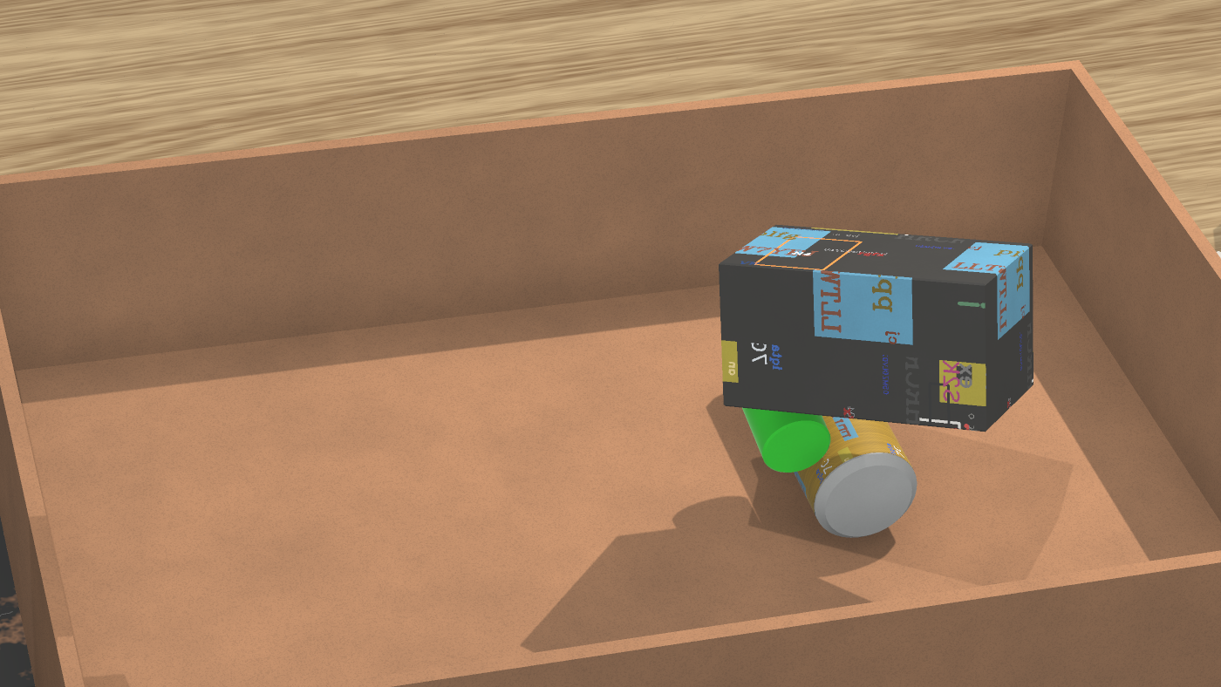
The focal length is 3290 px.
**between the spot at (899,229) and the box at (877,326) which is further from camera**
The spot at (899,229).

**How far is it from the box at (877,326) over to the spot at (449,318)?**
Around 0.32 metres.

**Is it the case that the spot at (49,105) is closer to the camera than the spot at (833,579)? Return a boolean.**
False

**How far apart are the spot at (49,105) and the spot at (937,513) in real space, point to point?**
Around 2.00 metres.

